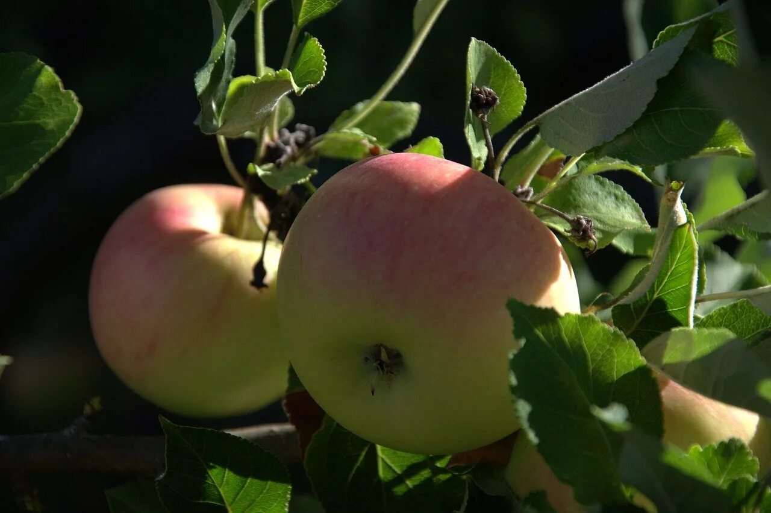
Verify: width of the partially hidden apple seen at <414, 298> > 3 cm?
Yes
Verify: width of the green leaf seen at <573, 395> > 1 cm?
Yes
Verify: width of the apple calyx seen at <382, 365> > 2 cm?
No
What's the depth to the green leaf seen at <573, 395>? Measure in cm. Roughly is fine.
26 cm
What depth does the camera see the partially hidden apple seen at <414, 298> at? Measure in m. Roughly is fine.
0.28 m
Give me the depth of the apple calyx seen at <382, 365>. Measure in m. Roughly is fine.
0.29 m
